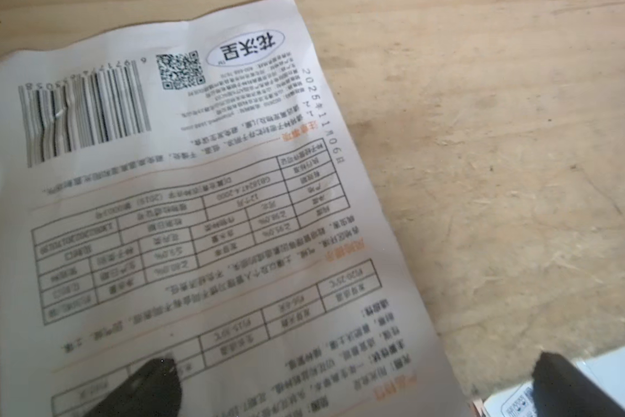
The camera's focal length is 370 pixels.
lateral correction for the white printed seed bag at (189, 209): Left
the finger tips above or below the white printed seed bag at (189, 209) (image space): Below
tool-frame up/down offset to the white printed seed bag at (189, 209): Up: 2.2 cm
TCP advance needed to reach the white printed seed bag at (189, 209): 3.7 cm
